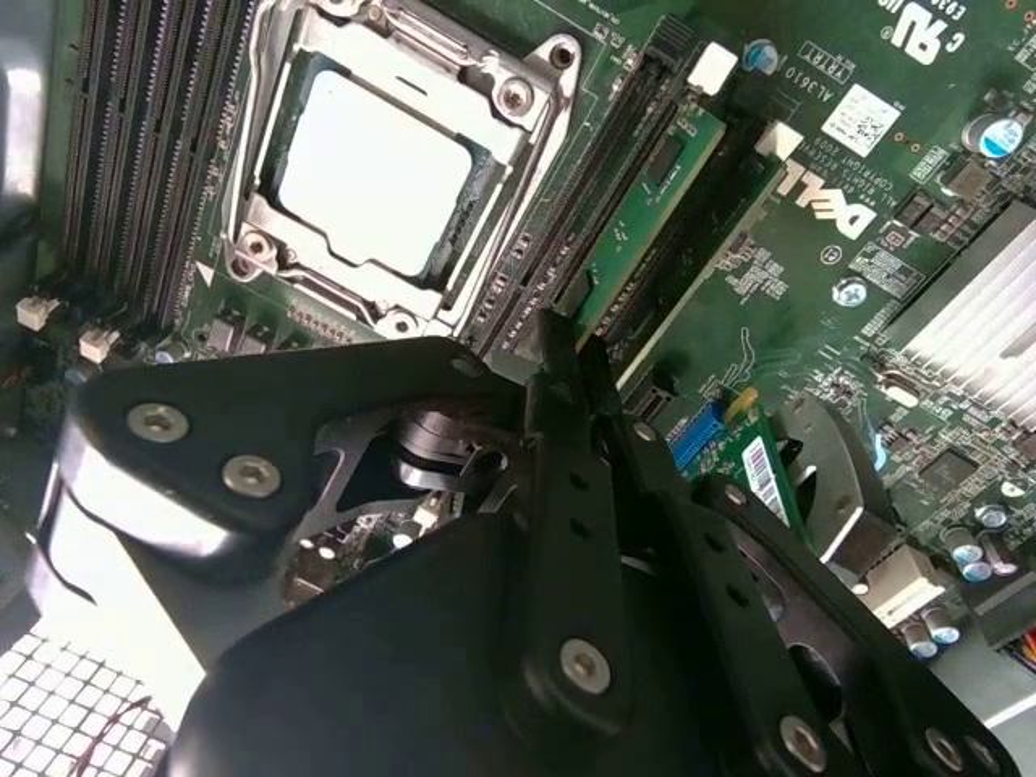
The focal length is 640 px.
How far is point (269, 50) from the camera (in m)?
0.15
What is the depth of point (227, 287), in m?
0.20
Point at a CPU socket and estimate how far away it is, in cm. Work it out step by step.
Position in the image: (400, 141)
Edges: (243, 134), (533, 198)
Span in the image = √((533 − 243)² + (198 − 134)²) = 297 px
Actual span ≈ 7.8 cm
Depth = focal length × actual span / span in the image = 640 × 7.8 / 297 = 16.8 cm
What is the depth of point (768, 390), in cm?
18.3
